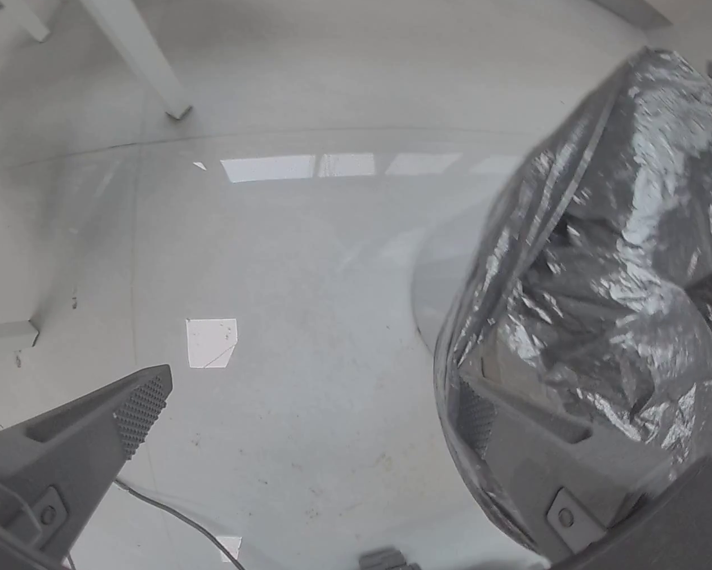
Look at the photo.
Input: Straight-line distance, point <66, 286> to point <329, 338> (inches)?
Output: 12.2 inches
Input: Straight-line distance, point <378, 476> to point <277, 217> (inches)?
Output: 12.3 inches
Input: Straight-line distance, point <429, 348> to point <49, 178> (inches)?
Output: 20.0 inches
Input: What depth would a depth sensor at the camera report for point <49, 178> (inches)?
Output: 8.8 inches
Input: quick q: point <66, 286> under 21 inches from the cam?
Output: Yep
